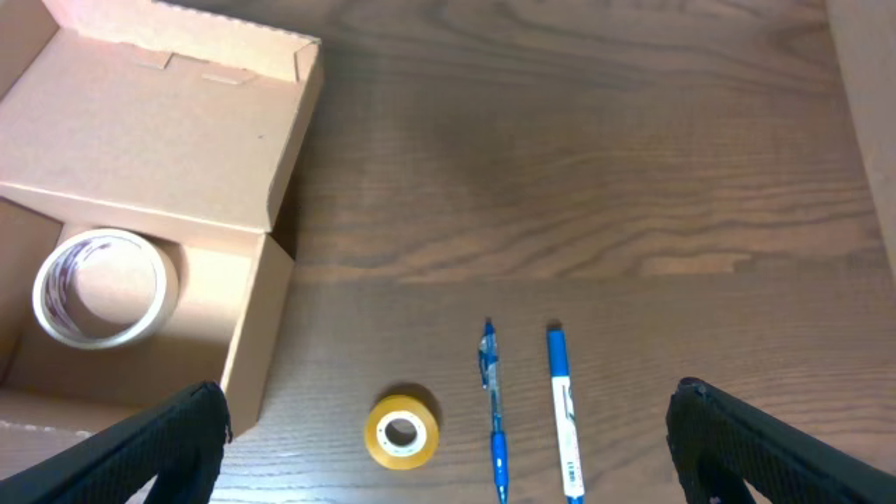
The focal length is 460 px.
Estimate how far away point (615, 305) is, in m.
0.412
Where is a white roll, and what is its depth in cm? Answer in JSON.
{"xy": [70, 256], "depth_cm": 34.2}
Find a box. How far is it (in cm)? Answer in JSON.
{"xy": [160, 93], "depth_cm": 32.0}
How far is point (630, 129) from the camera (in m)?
0.453
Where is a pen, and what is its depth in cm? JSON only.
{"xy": [490, 338], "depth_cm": 38.6}
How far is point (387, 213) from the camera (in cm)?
40.3
